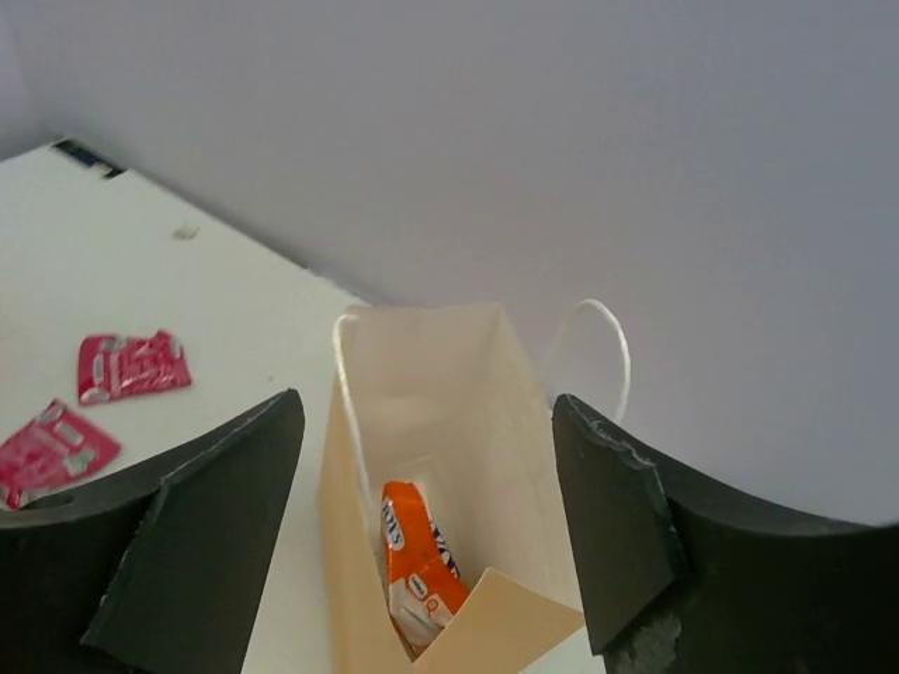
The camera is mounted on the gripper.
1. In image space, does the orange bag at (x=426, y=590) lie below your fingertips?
yes
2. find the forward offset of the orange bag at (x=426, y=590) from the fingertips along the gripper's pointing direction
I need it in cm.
3.4 cm
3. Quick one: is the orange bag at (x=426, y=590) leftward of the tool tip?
yes
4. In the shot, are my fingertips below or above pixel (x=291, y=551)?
above
